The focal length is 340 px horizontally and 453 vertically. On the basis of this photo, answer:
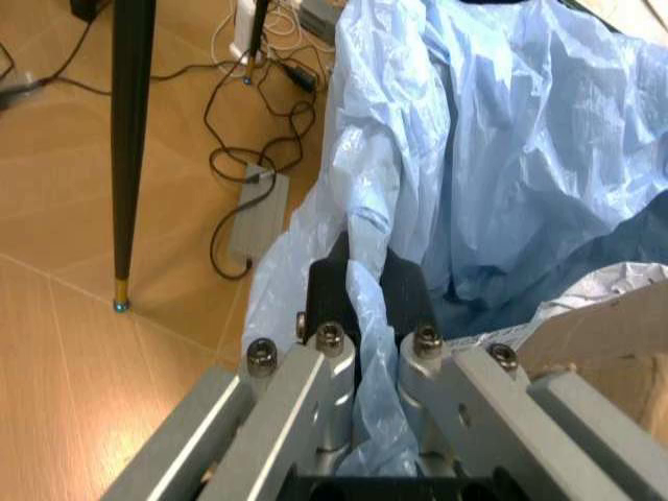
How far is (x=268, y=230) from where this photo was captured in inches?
37.16

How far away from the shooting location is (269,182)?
100.8cm

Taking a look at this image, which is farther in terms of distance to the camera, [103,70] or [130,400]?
[103,70]

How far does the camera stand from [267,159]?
109.8cm

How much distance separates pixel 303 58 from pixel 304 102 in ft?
0.670

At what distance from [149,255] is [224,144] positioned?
367 mm

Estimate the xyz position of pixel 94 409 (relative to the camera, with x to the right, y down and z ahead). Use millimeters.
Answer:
(-464, 231, 658)

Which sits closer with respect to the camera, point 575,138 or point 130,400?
point 575,138

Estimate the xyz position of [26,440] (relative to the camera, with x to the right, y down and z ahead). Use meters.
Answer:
(-0.549, 0.255, 0.607)

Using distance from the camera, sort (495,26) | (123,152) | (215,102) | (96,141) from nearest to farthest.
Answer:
(495,26) < (123,152) < (96,141) < (215,102)

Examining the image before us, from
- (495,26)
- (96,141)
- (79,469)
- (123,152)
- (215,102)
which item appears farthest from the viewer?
(215,102)

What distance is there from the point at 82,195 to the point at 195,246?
0.287 meters

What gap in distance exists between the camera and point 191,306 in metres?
0.808

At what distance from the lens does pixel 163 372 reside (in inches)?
28.66

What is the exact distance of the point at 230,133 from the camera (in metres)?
1.089

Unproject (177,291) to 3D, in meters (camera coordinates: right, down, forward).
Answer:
(-0.368, 0.071, 0.813)

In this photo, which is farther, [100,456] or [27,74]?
[27,74]

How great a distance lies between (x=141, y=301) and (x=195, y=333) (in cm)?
13.6

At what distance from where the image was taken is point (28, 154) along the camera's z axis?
83.5 centimetres

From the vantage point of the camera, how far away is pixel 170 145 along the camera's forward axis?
3.247 ft

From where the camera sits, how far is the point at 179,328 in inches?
30.60

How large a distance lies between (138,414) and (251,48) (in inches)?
35.20

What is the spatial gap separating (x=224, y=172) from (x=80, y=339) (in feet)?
1.598
